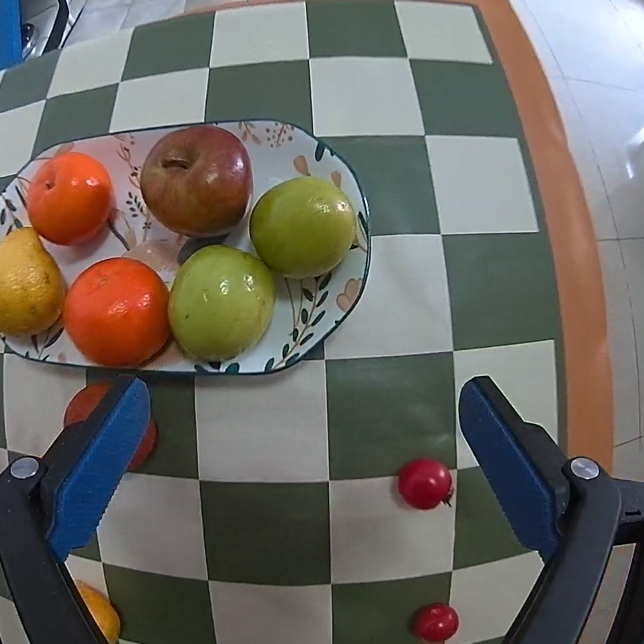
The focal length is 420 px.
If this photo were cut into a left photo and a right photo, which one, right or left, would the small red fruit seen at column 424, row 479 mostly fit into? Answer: right
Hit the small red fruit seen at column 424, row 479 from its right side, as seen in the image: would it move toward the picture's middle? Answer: yes
